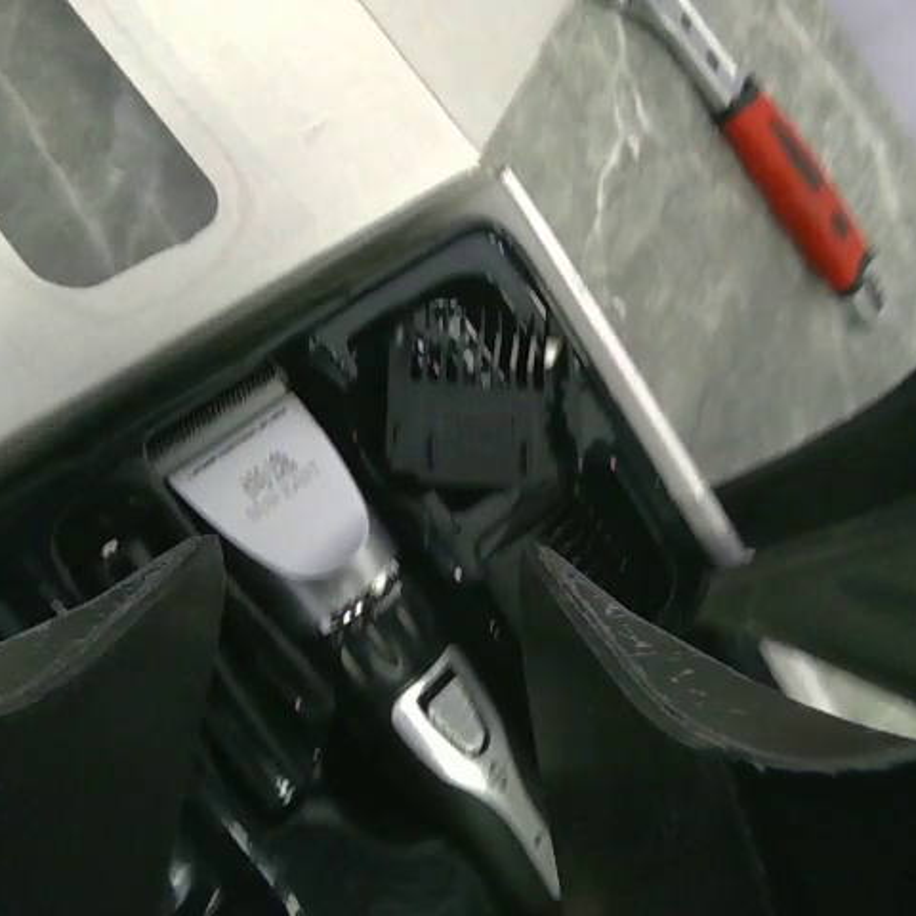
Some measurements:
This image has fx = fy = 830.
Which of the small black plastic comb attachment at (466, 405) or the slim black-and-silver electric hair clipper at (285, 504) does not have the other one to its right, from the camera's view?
the small black plastic comb attachment
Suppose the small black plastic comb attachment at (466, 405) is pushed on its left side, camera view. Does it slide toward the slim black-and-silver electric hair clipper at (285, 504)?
no
